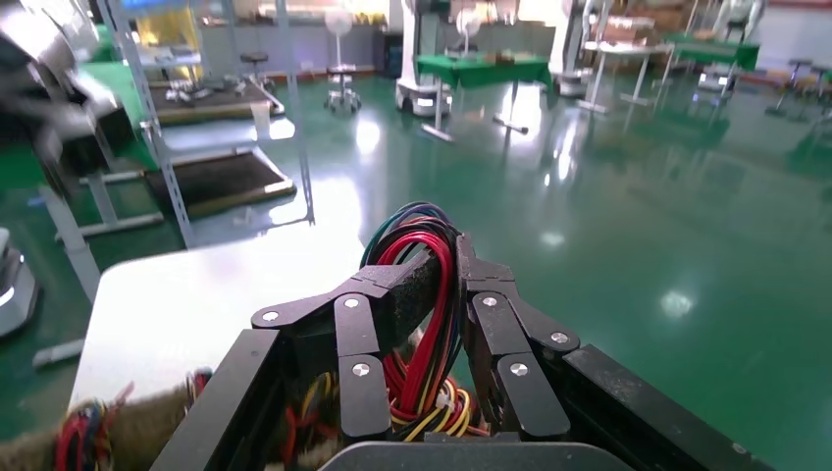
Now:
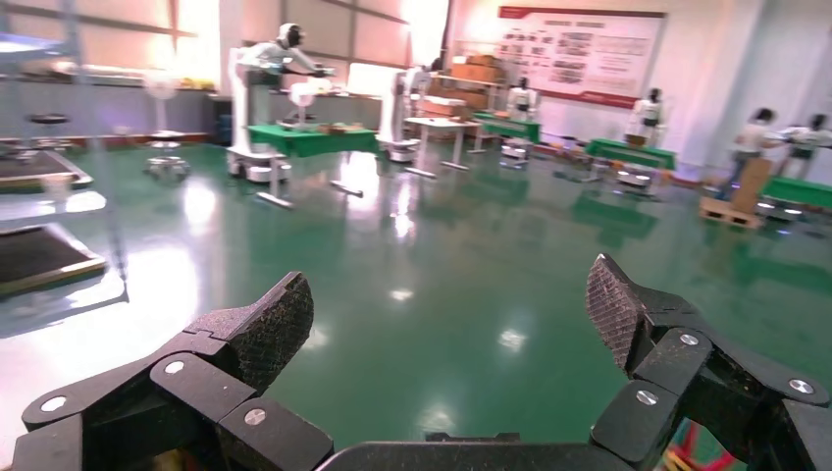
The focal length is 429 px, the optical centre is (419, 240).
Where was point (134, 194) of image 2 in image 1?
[316, 125]
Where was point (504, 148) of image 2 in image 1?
[702, 78]
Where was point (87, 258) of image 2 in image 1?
[282, 180]
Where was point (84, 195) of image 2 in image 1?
[280, 124]
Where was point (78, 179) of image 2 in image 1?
[276, 108]
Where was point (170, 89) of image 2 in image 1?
[347, 25]
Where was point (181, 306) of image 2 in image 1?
[349, 228]
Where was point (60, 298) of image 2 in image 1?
[263, 214]
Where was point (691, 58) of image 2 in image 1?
out of view
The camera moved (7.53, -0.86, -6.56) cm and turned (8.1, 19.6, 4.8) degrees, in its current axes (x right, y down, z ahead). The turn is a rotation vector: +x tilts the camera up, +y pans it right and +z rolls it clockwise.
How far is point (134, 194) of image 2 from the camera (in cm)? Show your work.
Same point in image 1: (316, 125)
Lens distortion: small
With the camera's turn undone = (316, 125) rotated by (-8.1, -19.6, -4.8) degrees = (137, 192)
Parallax in x = 137 - 134 = 3 px, too small to triangulate
Estimated depth: about 375.3 cm
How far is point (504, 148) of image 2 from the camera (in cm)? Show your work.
Same point in image 1: (702, 78)
Lens distortion: small
With the camera's turn undone = (702, 78) rotated by (-8.1, -19.6, -4.8) degrees = (509, 148)
Parallax in x = 509 - 504 = 5 px, too small to triangulate
Estimated depth: about 773.6 cm
